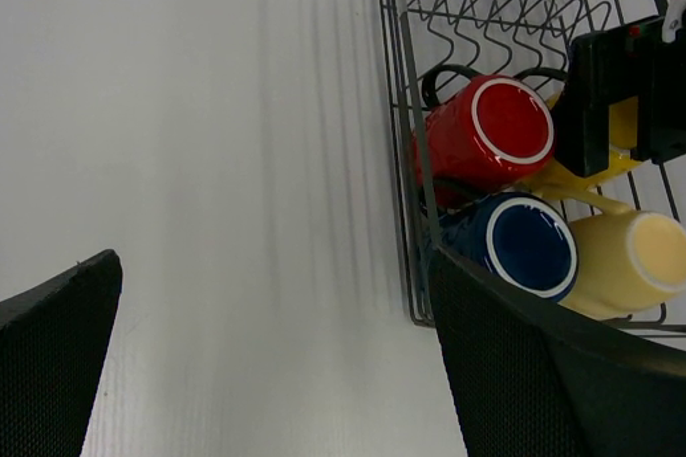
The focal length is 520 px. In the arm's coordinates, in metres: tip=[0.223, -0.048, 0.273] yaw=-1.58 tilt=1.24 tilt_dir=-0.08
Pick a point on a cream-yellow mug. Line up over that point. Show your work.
Cream-yellow mug: pixel (634, 254)
Spot straight below the gripper: (201, 339)
Offset right in the picture ~ 0.277 m
Offset up in the picture ~ 0.048 m
Picture right, in the arm's axes = (cos(yaw), sin(yaw)) = (cos(-1.58), sin(-1.58)) = (-0.009, -1.000)
Picture up, in the arm's axes = (-sin(yaw), cos(yaw)) = (1.000, -0.009)
Move = offset right * picture right + offset up * picture up = 0.277 * (-0.009, -1.000) + 0.048 * (1.000, -0.009) = (0.046, -0.277) m
Target = tip + move = (0.223, -0.048) + (0.046, -0.277) = (0.269, -0.325) m
Length of the move = sqrt(0.046**2 + (-0.277)**2) = 0.281 m
Lined up to begin with (within 0.02 m)? 0.281 >= 0.02, so no
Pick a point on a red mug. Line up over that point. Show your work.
Red mug: pixel (490, 135)
Spot straight below the gripper: (201, 339)
Offset right in the picture ~ 0.191 m
Offset up in the picture ~ 0.135 m
Picture right, in the arm's axes = (cos(yaw), sin(yaw)) = (cos(-1.58), sin(-1.58)) = (-0.009, -1.000)
Picture up, in the arm's axes = (-sin(yaw), cos(yaw)) = (1.000, -0.009)
Move = offset right * picture right + offset up * picture up = 0.191 * (-0.009, -1.000) + 0.135 * (1.000, -0.009) = (0.133, -0.192) m
Target = tip + move = (0.223, -0.048) + (0.133, -0.192) = (0.356, -0.240) m
Length of the move = sqrt(0.133**2 + (-0.192)**2) = 0.234 m
Lined up to begin with (within 0.02 m)? 0.234 >= 0.02, so no
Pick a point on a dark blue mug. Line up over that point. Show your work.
Dark blue mug: pixel (511, 232)
Spot straight below the gripper: (201, 339)
Offset right in the picture ~ 0.199 m
Offset up in the picture ~ 0.065 m
Picture right, in the arm's axes = (cos(yaw), sin(yaw)) = (cos(-1.58), sin(-1.58)) = (-0.009, -1.000)
Picture up, in the arm's axes = (-sin(yaw), cos(yaw)) = (1.000, -0.009)
Move = offset right * picture right + offset up * picture up = 0.199 * (-0.009, -1.000) + 0.065 * (1.000, -0.009) = (0.063, -0.200) m
Target = tip + move = (0.223, -0.048) + (0.063, -0.200) = (0.286, -0.248) m
Length of the move = sqrt(0.063**2 + (-0.200)**2) = 0.210 m
Lined up to begin with (within 0.02 m)? 0.210 >= 0.02, so no
